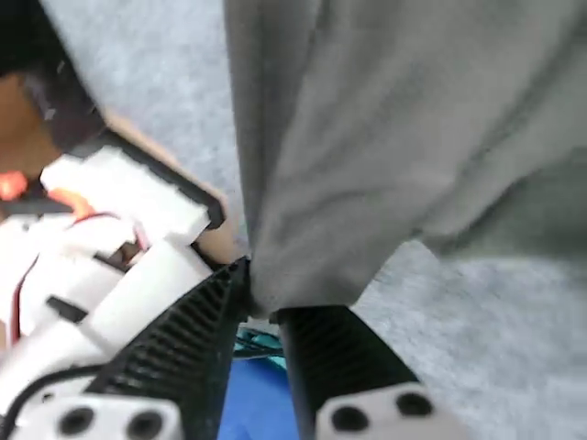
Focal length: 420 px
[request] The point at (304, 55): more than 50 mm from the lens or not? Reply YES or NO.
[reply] YES.
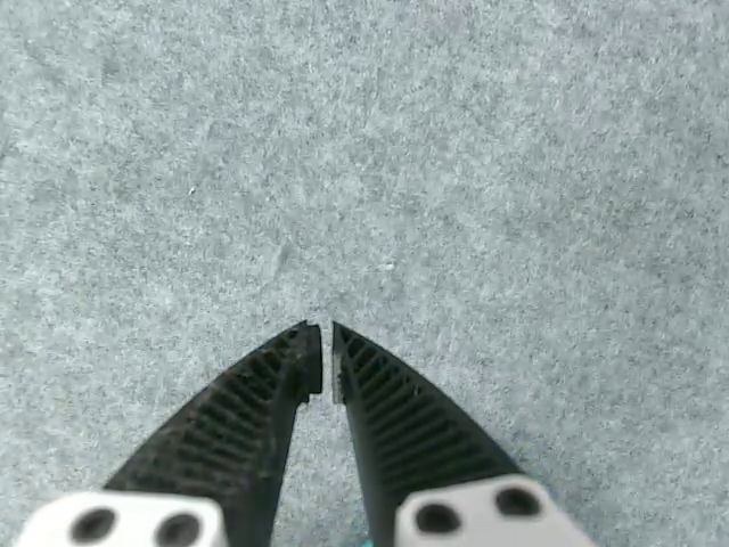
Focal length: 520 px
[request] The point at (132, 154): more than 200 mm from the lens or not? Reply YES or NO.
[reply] YES.
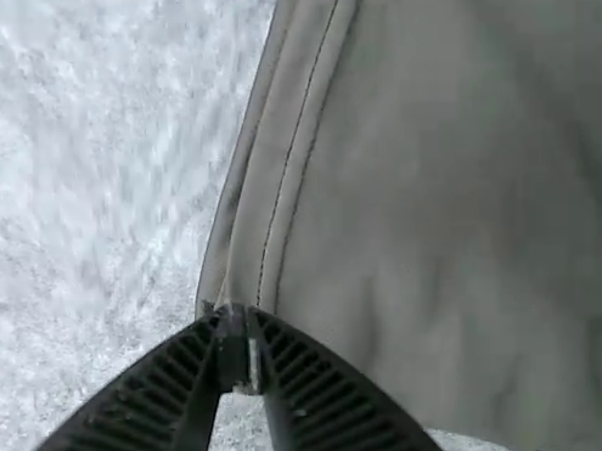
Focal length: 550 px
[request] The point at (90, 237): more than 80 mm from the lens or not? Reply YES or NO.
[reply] YES.
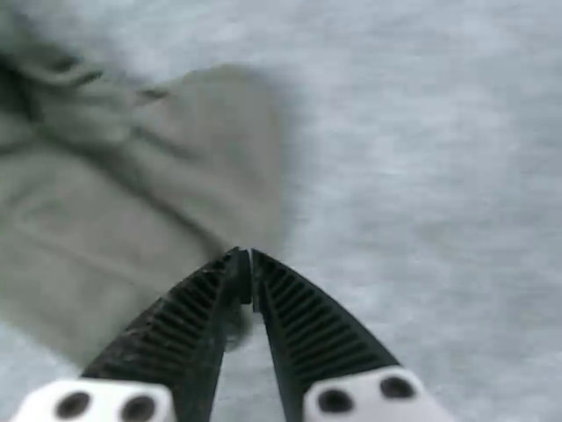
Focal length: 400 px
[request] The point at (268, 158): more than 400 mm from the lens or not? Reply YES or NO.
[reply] NO.
